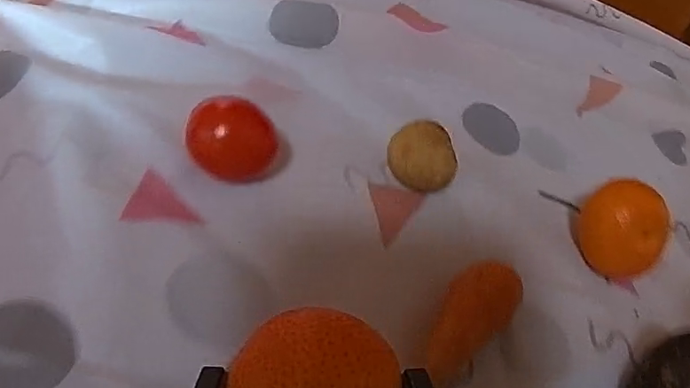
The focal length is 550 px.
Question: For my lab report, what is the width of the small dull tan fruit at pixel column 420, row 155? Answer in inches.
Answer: 1.0 inches

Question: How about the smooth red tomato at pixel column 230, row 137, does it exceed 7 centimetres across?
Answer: no

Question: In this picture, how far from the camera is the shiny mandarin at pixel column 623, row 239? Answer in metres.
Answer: 0.183 metres

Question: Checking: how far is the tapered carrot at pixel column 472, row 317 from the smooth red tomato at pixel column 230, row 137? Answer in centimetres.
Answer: 9.1 centimetres

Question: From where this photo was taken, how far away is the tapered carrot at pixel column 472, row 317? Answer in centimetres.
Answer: 15.2 centimetres

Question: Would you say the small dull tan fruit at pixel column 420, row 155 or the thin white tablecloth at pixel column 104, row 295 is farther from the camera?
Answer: the small dull tan fruit

